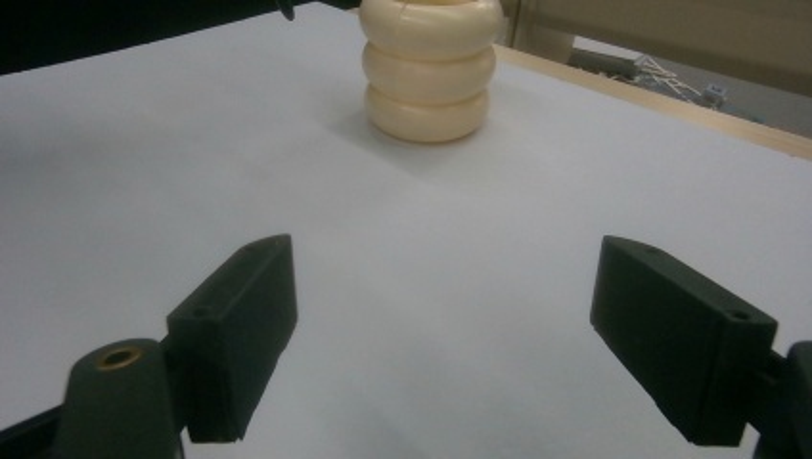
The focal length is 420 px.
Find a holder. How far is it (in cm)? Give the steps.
Pixel: (429, 73)
Edge pixels: (364, 71), (493, 71)
Span in pixels = 493 - 364 = 129 px
Physical span ≈ 9.5 cm
Distance = focal length × physical span / span in pixels = 420 × 9.5 / 129 = 30.9 cm
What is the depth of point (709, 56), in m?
1.287
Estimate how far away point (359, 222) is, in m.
0.261
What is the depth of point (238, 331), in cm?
7.2
